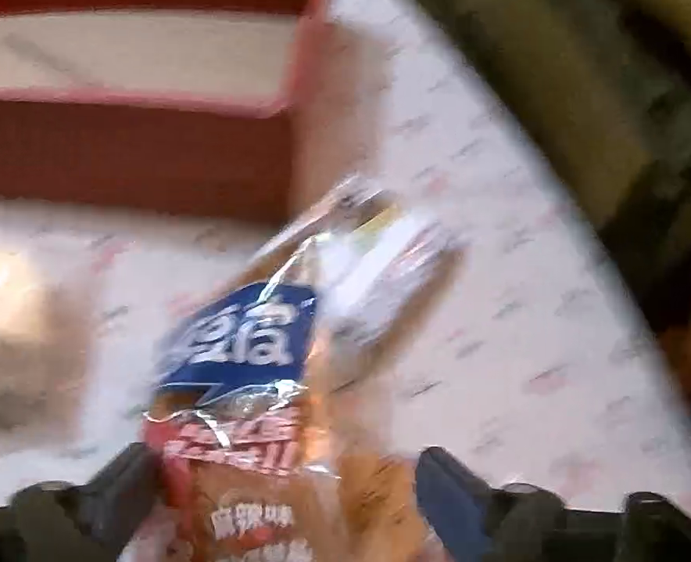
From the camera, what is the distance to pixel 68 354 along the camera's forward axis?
0.209 metres

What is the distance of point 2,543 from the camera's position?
0.238 ft

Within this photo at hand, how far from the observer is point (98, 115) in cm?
20.2

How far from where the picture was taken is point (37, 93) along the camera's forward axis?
196 millimetres

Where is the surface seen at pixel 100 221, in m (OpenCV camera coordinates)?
(-0.110, -0.028, 0.245)

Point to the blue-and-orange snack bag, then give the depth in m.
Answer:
(260, 444), 0.118 m

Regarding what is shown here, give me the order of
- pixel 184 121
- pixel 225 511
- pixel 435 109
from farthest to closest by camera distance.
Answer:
pixel 435 109 > pixel 184 121 > pixel 225 511

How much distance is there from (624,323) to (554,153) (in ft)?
0.387

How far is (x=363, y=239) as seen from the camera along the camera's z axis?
9.17 inches

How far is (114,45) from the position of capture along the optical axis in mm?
319

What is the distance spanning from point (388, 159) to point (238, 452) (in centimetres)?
19.8

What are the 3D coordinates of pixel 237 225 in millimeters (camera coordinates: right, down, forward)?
(-47, -25, 251)

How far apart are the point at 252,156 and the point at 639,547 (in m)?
0.185

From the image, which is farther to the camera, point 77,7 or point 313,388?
point 77,7

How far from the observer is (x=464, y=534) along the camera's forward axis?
98mm

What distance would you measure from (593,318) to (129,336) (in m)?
0.199

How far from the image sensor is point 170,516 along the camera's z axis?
4.35 inches
